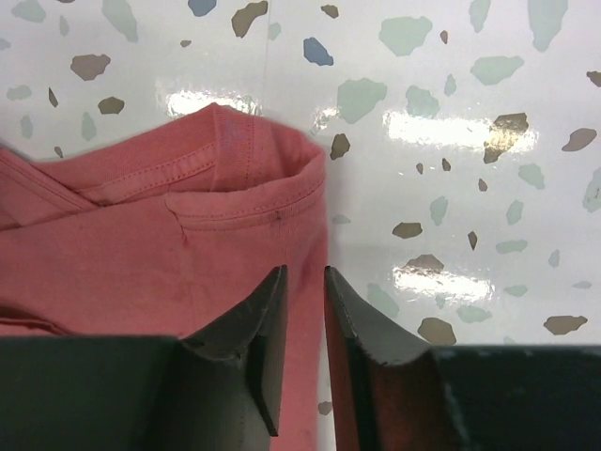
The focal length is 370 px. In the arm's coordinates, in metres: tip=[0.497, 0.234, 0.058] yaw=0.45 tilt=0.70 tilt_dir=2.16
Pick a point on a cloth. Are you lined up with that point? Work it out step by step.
Cloth: at (145, 234)
Spot straight below the gripper: (312, 257)
Gap right in the image ≈ -0.086 m
Gap up in the image ≈ 0.009 m
Image right, in the arm's axes = (cos(yaw), sin(yaw)) = (cos(0.45), sin(0.45)) = (0.900, 0.435)
Image up, in the arm's axes = (-sin(yaw), cos(yaw)) = (-0.435, 0.900)
Move = gap right * image right + gap up * image up = -0.086 * (0.900, 0.435) + 0.009 * (-0.435, 0.900) = (-0.081, -0.029) m
Target = tip + move = (0.497, 0.234) + (-0.081, -0.029) = (0.416, 0.205) m
Length of the move = sqrt((-0.081)^2 + (-0.029)^2) = 0.086 m
Lined up (within 0.02 m)? 0.086 >= 0.02, so no
